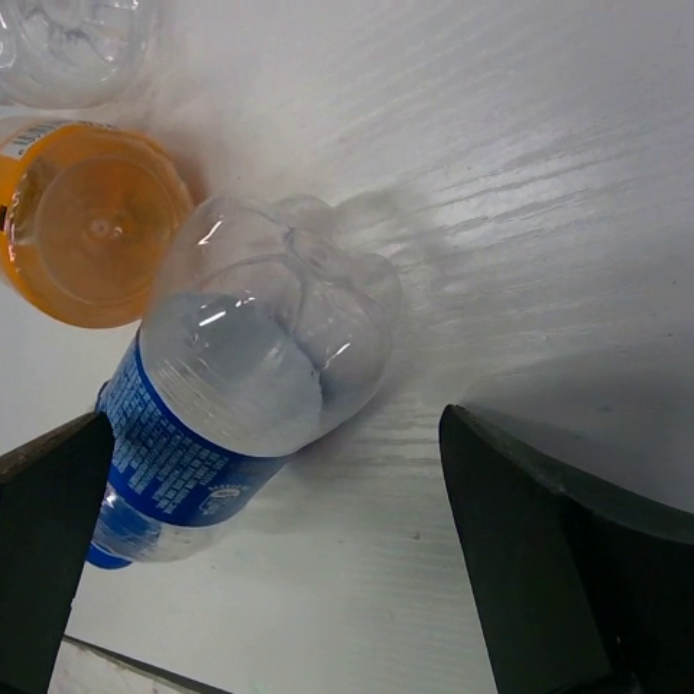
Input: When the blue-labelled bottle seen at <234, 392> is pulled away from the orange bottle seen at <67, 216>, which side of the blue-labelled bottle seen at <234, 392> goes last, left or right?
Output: left
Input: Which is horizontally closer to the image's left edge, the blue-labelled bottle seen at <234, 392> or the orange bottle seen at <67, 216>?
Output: the orange bottle
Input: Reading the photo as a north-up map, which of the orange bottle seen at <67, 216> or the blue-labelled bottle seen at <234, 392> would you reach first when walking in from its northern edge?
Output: the orange bottle
